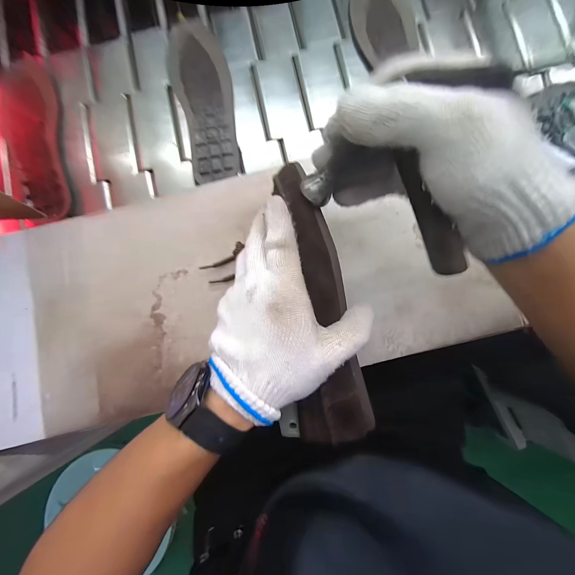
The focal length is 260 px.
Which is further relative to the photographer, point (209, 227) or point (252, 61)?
point (252, 61)

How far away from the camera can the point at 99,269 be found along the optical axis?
12.11 inches

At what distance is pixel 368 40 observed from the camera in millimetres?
384

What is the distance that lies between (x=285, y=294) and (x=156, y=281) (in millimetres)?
192

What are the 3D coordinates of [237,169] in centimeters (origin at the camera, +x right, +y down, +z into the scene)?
(-7.0, -16.7, 37.2)

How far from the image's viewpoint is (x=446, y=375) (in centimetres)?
42.5

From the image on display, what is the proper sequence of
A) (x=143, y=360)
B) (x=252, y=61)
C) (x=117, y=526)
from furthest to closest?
(x=252, y=61) > (x=143, y=360) > (x=117, y=526)

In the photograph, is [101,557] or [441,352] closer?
[101,557]

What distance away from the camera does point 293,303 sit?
18.7cm

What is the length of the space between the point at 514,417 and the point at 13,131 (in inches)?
55.32

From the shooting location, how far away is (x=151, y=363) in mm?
295

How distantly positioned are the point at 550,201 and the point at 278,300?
166mm

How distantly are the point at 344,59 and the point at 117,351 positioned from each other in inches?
19.57

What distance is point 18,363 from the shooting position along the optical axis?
30.0cm

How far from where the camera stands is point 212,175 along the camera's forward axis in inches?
14.45

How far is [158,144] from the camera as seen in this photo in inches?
15.22

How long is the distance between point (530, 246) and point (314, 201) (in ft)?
0.469

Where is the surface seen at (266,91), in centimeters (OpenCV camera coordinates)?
(-3.2, -28.9, 38.9)

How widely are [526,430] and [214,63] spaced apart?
4.147 ft

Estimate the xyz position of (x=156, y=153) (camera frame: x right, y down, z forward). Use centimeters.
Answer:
(-19.0, -19.4, 38.4)

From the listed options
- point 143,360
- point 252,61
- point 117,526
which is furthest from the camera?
point 252,61

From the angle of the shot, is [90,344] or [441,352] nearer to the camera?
[90,344]

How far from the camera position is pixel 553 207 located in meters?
0.146
